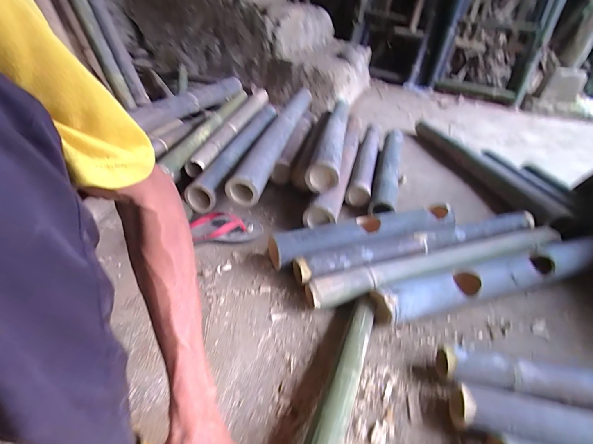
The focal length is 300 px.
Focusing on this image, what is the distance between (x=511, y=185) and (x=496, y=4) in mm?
1070

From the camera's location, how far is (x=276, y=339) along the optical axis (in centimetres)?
52.6

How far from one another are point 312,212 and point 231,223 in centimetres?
19.4

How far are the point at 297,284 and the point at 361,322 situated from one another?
0.162 meters

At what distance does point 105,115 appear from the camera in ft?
0.640

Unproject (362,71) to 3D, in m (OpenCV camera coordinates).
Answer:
(0.455, -1.038, 2.067)

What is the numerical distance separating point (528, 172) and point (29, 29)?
1.108 m

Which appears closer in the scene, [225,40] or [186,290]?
[186,290]

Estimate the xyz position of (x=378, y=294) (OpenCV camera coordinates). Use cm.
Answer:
(14.7, 13.2, 54.2)

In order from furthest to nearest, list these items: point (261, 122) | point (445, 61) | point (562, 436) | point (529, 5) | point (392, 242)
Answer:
point (445, 61)
point (529, 5)
point (261, 122)
point (392, 242)
point (562, 436)

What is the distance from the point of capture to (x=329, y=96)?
154.4 cm

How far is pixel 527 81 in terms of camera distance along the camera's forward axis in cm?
152.1

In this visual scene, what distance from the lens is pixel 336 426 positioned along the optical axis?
1.221 feet

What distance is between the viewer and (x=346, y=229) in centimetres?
66.7

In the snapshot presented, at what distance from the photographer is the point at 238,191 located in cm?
68.5

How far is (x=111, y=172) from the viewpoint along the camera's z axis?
0.210 metres

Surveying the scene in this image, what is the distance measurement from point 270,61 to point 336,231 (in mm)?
1359

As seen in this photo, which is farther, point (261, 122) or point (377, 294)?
point (261, 122)

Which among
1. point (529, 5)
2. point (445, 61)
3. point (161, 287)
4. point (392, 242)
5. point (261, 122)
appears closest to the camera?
point (161, 287)

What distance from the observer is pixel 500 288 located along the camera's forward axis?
57.0cm

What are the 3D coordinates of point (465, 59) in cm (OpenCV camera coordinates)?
(94.1, -90.9, 167.8)

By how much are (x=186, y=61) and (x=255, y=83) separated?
1.384 feet

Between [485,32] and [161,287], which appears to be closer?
[161,287]
